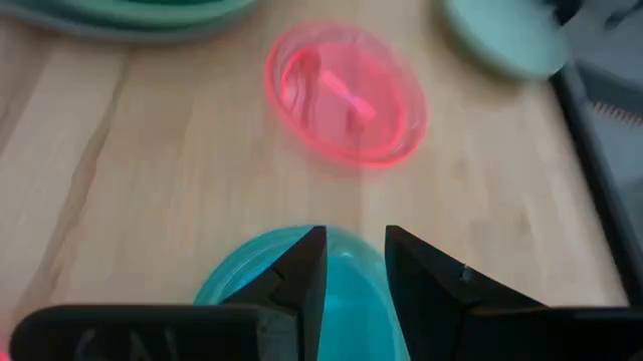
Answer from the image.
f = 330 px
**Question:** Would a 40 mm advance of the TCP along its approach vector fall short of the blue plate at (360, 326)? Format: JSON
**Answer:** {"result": true}

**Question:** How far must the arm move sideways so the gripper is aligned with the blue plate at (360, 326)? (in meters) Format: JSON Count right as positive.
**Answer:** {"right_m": 0.015}

